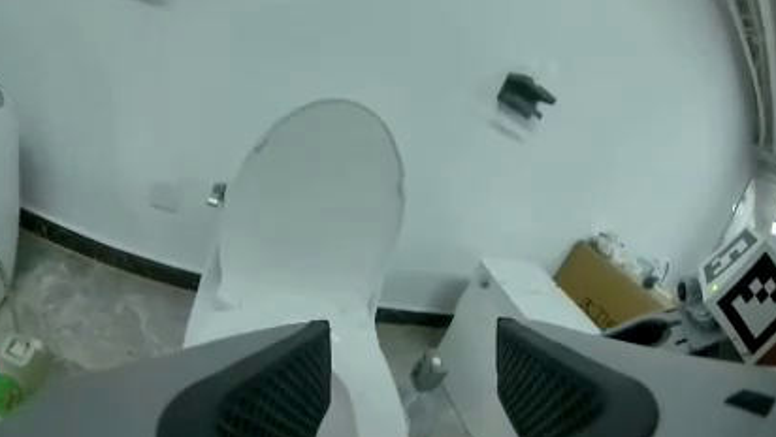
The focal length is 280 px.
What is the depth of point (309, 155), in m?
0.517
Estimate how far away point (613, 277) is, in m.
1.173
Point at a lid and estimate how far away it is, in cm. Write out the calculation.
Pixel: (311, 211)
Edge pixels: (228, 190), (402, 211)
Size in pixels = √((402 - 228)² + (211 - 190)²) = 175 px
Real size ≈ 34.7 cm
Distance from the camera = focal length · real size / size in pixels = 280 · 34.7 / 175 = 55.5 cm
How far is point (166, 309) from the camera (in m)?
0.697
